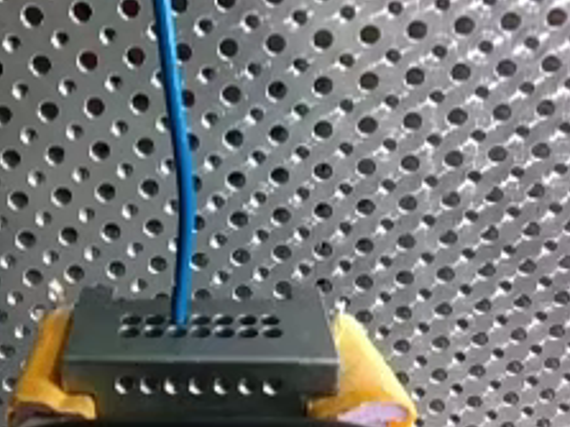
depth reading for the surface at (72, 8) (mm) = 310
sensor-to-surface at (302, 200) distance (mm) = 365
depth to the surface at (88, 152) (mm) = 335
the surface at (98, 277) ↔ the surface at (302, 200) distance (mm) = 104
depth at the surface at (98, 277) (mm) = 361
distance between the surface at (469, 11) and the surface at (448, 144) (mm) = 59
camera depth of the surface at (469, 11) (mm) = 340
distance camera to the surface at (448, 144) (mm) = 363
